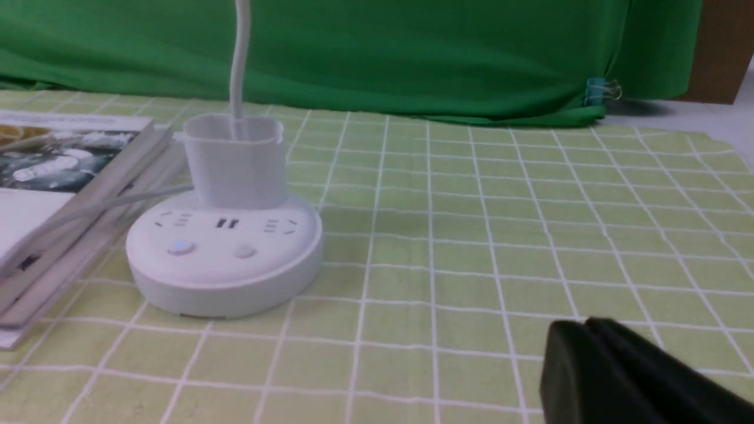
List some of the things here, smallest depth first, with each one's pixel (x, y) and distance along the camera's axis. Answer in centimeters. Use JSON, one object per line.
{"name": "white desk lamp", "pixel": [238, 244], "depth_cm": 36.6}
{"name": "green cloth", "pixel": [452, 252], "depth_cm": 42.7}
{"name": "green cloth", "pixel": [531, 62], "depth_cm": 64.0}
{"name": "brown box", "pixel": [724, 52], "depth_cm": 70.3}

